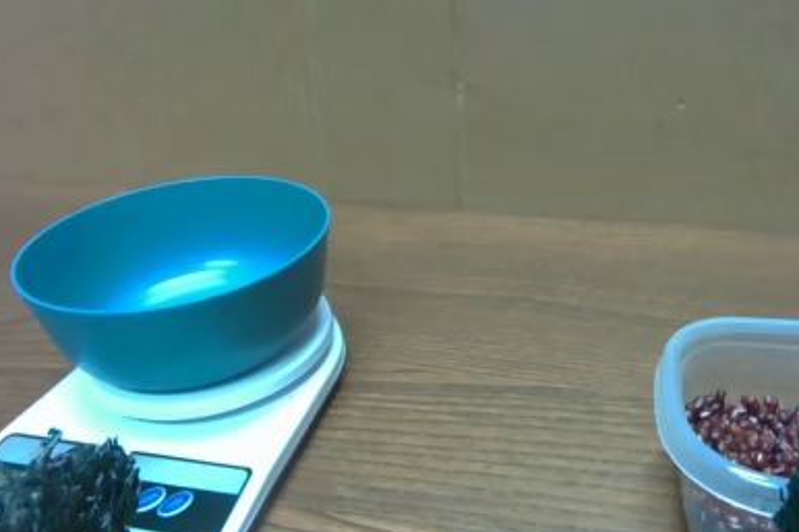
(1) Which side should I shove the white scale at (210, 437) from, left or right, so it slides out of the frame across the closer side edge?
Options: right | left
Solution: right
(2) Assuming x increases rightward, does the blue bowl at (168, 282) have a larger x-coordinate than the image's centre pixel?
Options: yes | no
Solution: no
